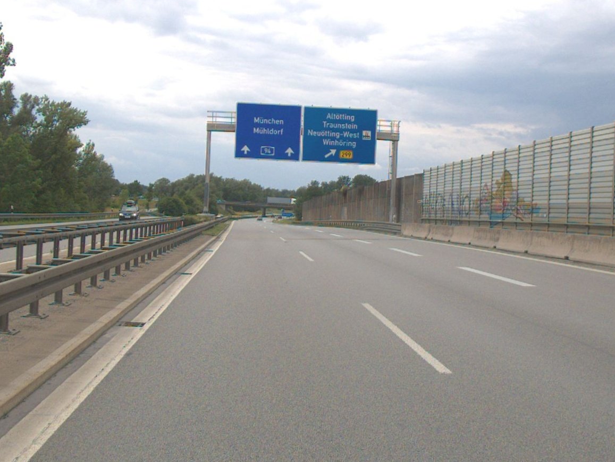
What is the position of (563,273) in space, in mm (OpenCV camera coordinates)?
(6627, 1050, 22503)

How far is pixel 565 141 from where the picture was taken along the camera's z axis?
32513 mm

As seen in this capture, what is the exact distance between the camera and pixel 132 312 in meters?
12.6

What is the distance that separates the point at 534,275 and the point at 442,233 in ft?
81.1

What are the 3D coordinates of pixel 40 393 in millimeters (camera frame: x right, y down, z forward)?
(-2186, 1265, 6987)

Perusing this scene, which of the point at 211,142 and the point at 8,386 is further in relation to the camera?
the point at 211,142

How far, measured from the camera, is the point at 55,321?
10510mm

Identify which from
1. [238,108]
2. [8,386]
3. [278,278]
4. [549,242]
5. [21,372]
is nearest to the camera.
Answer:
[8,386]

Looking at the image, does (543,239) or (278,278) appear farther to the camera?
(543,239)

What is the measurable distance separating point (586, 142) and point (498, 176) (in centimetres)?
1049

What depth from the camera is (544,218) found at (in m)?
34.6

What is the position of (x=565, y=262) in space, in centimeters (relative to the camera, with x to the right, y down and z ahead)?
(815, 93, 2741)

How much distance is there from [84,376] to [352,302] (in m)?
7.37

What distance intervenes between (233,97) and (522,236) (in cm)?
3923

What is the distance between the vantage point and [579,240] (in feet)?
90.1

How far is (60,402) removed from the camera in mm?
6879

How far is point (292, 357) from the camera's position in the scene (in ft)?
30.1

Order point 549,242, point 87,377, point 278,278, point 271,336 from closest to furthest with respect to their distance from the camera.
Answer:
point 87,377
point 271,336
point 278,278
point 549,242

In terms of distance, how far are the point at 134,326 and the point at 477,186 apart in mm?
35239

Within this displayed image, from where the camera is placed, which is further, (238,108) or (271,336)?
(238,108)

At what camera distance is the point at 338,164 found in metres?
69.0

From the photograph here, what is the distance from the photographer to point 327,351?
377 inches

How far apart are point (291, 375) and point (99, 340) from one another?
2.87 metres
